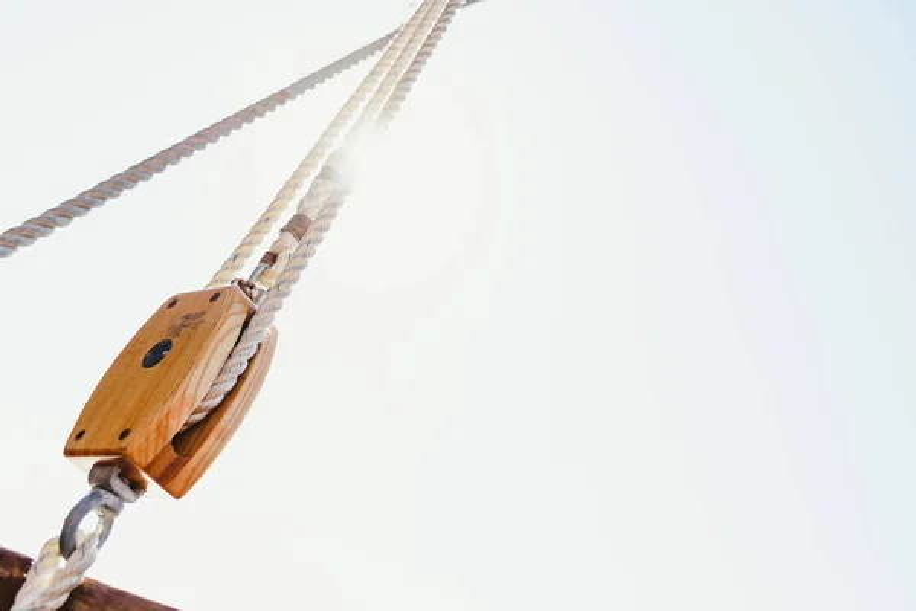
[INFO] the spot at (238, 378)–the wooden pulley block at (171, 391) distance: 6.6 cm
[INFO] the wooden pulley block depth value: 67.6 cm
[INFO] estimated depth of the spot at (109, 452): 65.4 cm
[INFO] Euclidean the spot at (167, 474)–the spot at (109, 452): 4.4 cm
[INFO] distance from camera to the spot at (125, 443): 65.0 cm
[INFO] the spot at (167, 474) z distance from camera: 67.8 cm
